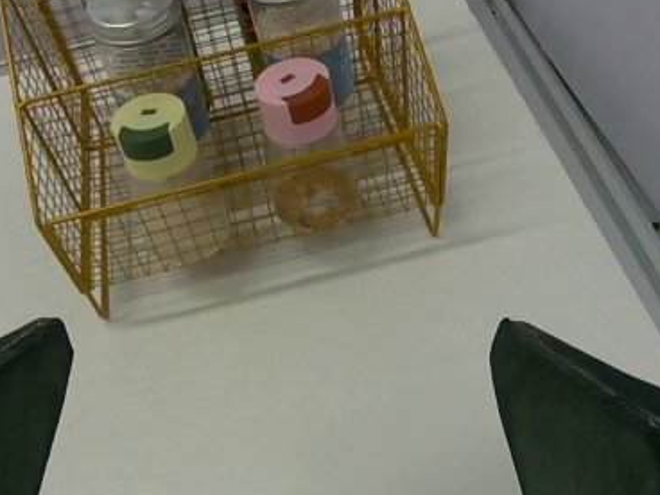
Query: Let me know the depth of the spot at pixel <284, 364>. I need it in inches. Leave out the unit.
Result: 18.5
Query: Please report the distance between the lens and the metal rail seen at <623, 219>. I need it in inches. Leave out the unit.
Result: 21.1
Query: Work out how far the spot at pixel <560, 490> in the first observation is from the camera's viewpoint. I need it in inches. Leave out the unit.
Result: 4.5
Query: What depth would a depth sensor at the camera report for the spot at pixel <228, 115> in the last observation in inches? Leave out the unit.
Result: 23.8
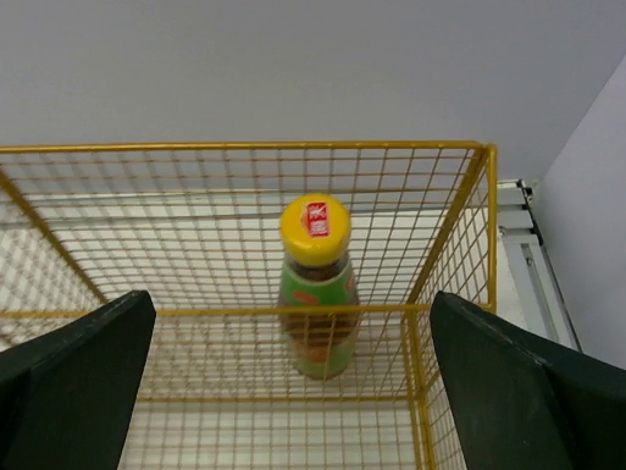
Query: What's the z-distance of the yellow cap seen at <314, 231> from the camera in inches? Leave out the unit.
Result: 8.4
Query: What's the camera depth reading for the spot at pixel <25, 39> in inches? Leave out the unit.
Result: 13.5
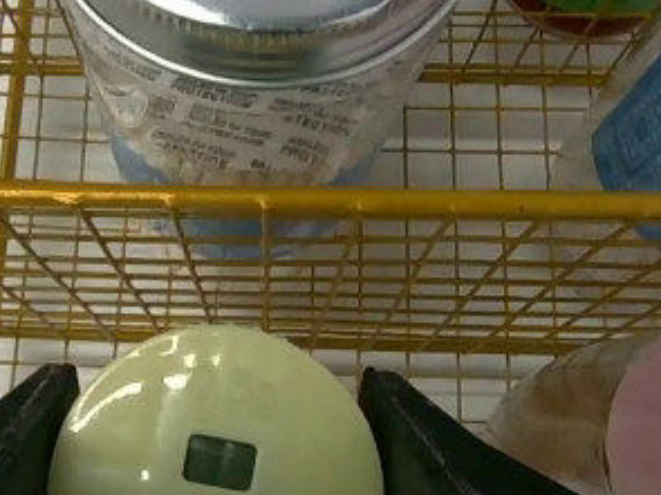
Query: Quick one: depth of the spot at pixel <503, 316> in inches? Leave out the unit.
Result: 10.1
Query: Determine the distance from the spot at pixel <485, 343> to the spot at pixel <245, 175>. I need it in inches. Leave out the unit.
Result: 5.5
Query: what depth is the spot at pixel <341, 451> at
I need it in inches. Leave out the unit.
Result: 4.2
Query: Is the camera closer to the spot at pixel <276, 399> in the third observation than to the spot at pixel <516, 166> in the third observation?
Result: yes
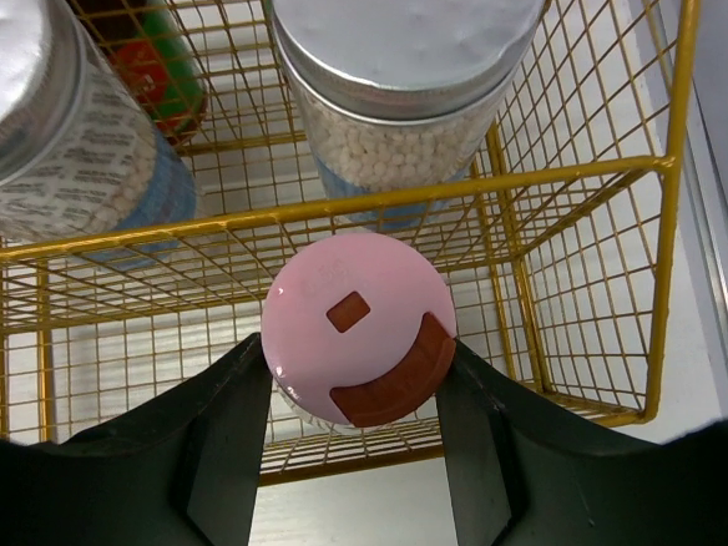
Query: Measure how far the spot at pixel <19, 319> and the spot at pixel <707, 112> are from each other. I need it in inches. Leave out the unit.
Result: 17.0
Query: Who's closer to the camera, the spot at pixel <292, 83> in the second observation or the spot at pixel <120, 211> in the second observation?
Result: spot at pixel <292, 83> in the second observation
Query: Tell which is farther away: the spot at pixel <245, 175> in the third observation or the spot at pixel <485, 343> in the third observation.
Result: spot at pixel <485, 343> in the third observation
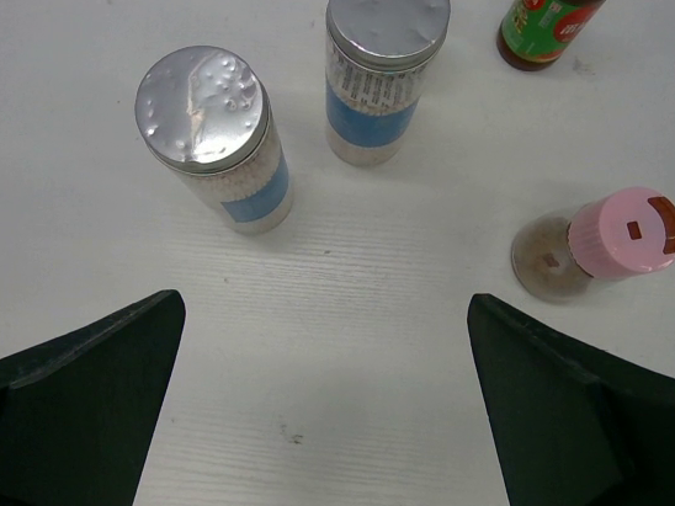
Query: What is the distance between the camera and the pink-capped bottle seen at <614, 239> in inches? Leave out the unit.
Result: 9.7
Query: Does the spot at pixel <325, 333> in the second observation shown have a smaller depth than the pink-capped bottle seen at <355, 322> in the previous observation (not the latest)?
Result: no
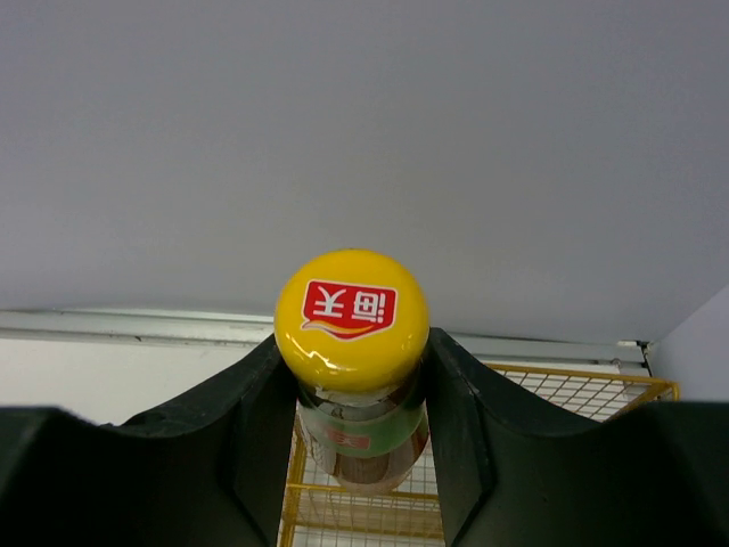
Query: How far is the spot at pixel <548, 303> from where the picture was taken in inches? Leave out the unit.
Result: 19.8
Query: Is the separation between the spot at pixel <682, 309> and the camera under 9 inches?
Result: no
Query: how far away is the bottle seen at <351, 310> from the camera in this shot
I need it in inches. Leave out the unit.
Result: 3.9
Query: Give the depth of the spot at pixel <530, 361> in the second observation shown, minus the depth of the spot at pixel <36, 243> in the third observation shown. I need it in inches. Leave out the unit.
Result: -7.0
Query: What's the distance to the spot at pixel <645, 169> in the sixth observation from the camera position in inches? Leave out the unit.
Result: 13.2
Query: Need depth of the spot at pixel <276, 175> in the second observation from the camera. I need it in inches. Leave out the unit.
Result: 19.5
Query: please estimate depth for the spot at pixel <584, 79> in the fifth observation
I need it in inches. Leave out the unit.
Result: 14.7
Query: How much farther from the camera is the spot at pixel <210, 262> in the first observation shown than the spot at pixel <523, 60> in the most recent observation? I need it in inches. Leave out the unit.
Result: 10.0
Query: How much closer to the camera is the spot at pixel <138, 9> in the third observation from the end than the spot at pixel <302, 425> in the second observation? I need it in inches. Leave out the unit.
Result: 8.9
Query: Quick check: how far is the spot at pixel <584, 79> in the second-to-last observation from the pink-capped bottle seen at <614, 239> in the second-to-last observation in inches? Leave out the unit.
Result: 7.5
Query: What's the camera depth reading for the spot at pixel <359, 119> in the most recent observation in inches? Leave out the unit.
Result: 12.3
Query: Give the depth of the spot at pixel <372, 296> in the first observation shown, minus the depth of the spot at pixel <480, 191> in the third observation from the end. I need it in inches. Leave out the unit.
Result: 14.7
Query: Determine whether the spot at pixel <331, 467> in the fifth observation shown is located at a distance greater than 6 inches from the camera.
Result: yes
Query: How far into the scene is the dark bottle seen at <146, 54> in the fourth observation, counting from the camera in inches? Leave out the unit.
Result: 6.9
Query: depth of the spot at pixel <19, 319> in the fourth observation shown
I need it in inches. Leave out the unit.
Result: 9.0
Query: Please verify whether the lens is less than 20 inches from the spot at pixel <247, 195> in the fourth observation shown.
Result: yes
